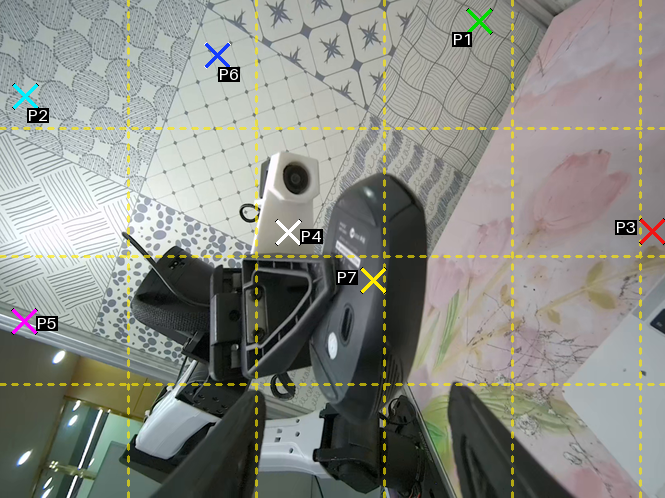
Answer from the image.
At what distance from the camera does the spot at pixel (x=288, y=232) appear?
20.5 cm.

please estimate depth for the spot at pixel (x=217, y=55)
53.0 cm.

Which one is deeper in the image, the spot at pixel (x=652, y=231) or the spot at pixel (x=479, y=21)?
The spot at pixel (x=479, y=21).

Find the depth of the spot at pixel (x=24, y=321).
62.4 cm.

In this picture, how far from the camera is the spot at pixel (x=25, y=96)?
53.0 cm.

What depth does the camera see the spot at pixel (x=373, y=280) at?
9.7 cm.

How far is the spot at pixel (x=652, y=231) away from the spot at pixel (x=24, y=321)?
101.4 cm.

